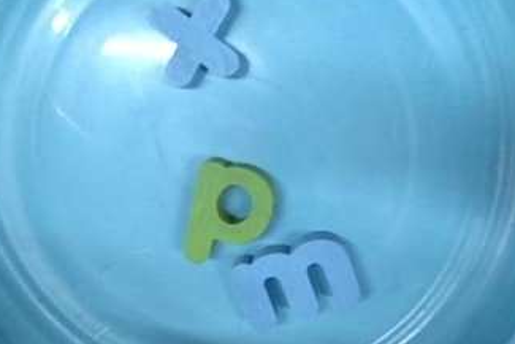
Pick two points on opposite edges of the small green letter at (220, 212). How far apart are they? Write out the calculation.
True size ≈ 2.4 cm
Edge pixels: (192, 207), (269, 223)
Size in pixels = √((269 - 192)² + (223 - 207)²) = 79 px
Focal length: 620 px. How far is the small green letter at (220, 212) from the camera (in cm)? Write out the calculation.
Distance from the camera = focal length × true size / size in pixels = 620 × 2.4 / 79 = 18.8 cm
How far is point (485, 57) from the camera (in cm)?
16.4
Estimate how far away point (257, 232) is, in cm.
18.4
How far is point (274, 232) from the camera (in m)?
0.189
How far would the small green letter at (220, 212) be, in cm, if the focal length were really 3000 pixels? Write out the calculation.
Distance from the camera = focal length × true size / size in pixels = 3000 × 2.4 / 79 = 91.1 cm
